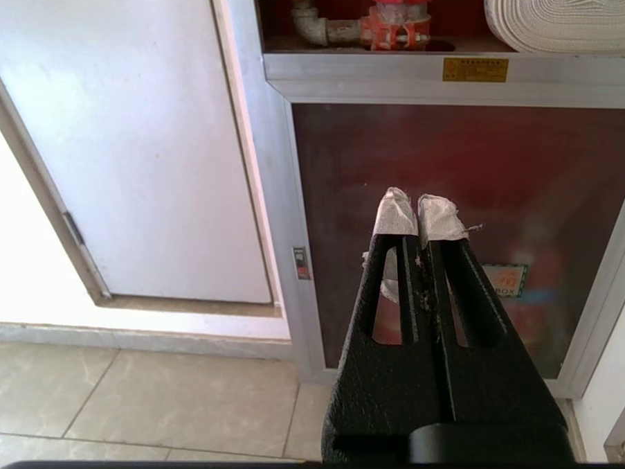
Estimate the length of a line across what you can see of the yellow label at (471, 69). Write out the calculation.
Physical size ~ 9.2 cm
Edge pixels: (443, 69), (506, 70)
Apparent size = sqrt((506 - 443)**2 + (70 - 69)**2) = 63 px
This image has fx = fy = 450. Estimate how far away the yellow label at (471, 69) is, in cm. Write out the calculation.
Depth = focal length * physical size / apparent size = 450 * 9.2 / 63 = 65.7 cm
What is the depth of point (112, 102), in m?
0.97
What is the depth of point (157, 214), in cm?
114.8
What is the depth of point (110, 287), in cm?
134.0
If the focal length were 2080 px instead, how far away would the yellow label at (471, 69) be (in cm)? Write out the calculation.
Depth = focal length * physical size / apparent size = 2080 * 9.2 / 63 = 303.7 cm
